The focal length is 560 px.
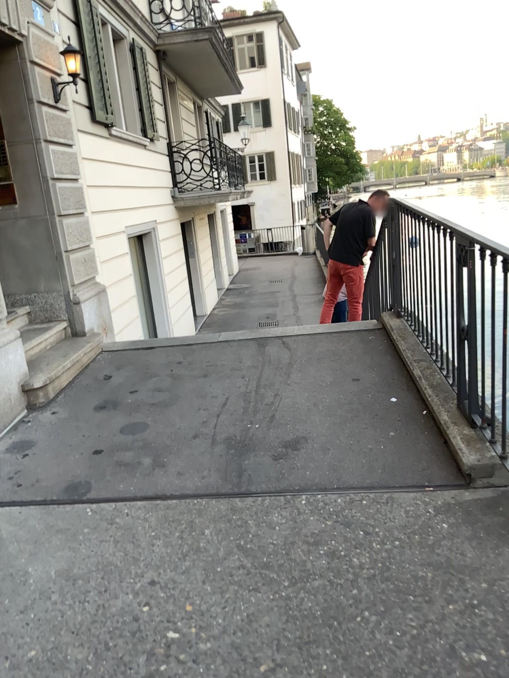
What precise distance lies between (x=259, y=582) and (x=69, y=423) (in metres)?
2.08

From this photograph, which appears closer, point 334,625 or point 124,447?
point 334,625

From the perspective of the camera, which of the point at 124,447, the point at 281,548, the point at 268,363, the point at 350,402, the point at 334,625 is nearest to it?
the point at 334,625

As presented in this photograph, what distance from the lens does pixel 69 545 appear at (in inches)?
97.7

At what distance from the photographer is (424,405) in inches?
141

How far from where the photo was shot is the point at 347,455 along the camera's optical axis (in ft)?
10.0

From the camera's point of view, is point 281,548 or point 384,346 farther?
point 384,346

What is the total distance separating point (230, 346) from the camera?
4.94m

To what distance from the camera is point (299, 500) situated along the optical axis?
269cm

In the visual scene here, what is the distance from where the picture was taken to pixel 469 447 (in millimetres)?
2773

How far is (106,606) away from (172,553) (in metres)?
0.36

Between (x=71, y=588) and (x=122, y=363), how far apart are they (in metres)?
2.81

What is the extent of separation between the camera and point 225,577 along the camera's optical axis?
2199 mm

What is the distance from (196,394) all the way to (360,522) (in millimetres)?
1802

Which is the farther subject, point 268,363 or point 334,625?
point 268,363

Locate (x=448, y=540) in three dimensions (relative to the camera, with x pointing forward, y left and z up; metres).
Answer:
(2.31, -0.79, -0.83)

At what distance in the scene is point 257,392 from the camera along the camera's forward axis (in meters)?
3.94

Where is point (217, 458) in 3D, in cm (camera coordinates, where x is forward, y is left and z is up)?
(314, 21, -68)

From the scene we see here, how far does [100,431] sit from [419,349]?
2.21m

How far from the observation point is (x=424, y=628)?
1871 mm

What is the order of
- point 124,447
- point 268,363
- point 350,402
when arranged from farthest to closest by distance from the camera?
point 268,363, point 350,402, point 124,447

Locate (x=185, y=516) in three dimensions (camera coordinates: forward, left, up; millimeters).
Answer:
(2635, 327, -840)

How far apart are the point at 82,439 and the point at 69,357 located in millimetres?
1322
